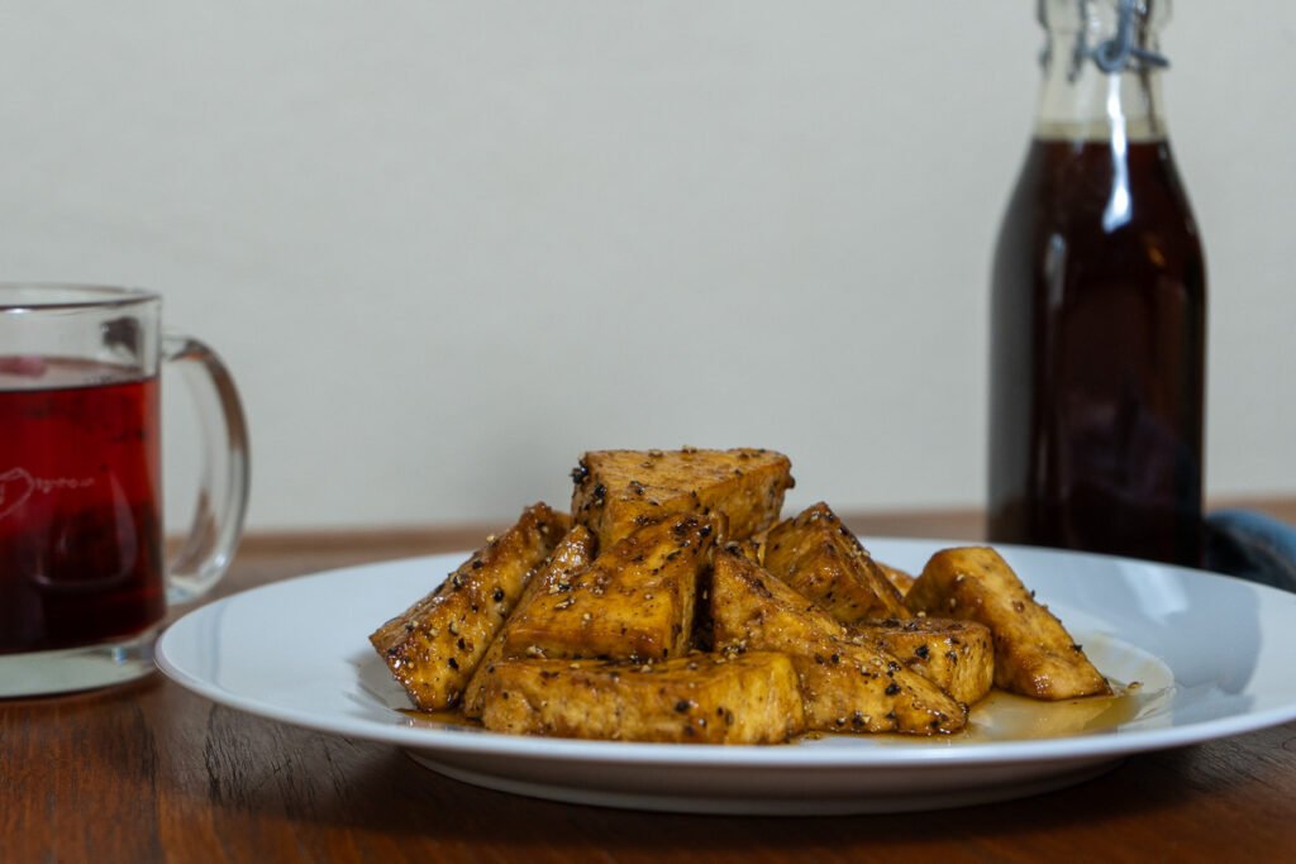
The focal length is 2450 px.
[request] Tell me the width of the dark brown liquid in bottle in the real world.
A: 0.058 meters B: 0.014 meters C: 0.120 meters D: 0.028 meters
[reply] A
[request] Which is nearer in depth, the dark brown liquid in bottle or the fried tofu piece at (651, 698)?
A: the dark brown liquid in bottle B: the fried tofu piece
[reply] B
[request] How long do you think the glass mug handle is?
A: 0.065 meters B: 0.043 meters
[reply] A
[request] What's the end-to-end length of the dark brown liquid in bottle?
A: 0.112 meters B: 0.166 meters C: 0.246 meters
[reply] A
[request] how long the fried tofu piece at (651, 698) in real life
A: 0.061 meters B: 0.030 meters C: 0.125 meters D: 0.255 meters
[reply] A
[request] What is the true 3D distance from the glass mug handle at (214, 475) to the fried tofu piece at (651, 698)?
A: 0.155 meters B: 0.360 meters C: 0.236 meters
[reply] C
